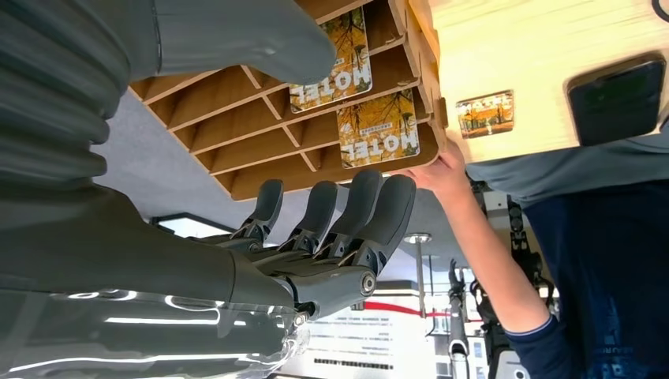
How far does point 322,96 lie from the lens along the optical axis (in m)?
0.194

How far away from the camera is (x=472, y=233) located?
54.4 cm

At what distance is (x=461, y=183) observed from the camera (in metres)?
0.498

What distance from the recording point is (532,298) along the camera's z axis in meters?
0.592

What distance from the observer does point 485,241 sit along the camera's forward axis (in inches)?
21.68

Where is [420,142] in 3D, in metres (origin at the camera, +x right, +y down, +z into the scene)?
(0.059, -0.035, 0.228)

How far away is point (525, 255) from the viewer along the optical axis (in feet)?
5.986

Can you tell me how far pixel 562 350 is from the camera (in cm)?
60.8

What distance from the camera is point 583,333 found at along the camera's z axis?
25.36 inches

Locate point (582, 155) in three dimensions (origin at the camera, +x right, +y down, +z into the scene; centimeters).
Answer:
(53.3, -8.3, 71.9)

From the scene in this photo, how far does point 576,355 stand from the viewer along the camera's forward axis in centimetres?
62.7

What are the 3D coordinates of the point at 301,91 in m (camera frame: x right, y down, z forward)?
(-0.019, -0.061, 0.200)
